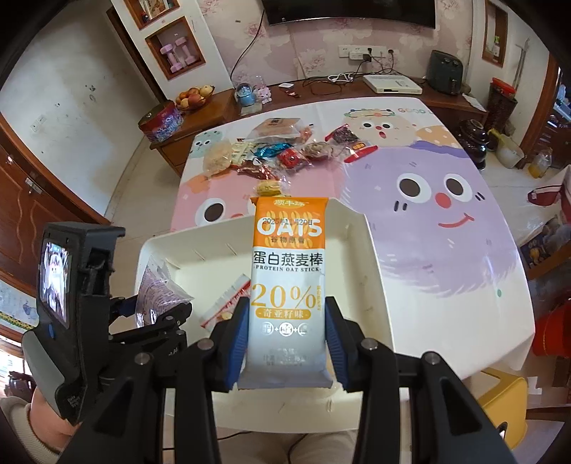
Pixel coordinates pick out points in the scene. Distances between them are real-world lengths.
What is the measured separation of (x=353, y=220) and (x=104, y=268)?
0.826 feet

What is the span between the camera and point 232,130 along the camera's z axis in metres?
0.501

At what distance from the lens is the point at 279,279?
0.112 metres

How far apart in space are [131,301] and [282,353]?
0.179 metres

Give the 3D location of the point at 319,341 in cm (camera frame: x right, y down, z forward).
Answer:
(1.7, 4.9, 10.5)

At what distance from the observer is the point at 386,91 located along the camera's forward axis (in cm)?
92.0

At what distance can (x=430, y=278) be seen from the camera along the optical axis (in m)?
0.256

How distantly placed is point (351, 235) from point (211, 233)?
0.619ft

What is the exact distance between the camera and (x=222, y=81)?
1051mm

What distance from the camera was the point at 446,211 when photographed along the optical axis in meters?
0.289

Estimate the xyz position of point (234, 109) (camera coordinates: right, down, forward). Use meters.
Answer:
(-0.302, -0.793, 1.060)

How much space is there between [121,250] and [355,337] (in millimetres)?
1841

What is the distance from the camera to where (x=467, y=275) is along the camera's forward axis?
24.0 cm

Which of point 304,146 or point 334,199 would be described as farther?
point 304,146

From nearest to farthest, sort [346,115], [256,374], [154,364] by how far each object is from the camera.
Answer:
[154,364]
[256,374]
[346,115]

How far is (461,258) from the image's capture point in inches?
9.95

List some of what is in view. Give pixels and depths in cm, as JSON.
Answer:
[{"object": "oat stick", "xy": [288, 286], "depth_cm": 11.1}, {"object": "table", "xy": [410, 228], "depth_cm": 29.2}]

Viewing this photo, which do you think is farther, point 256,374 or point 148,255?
point 148,255
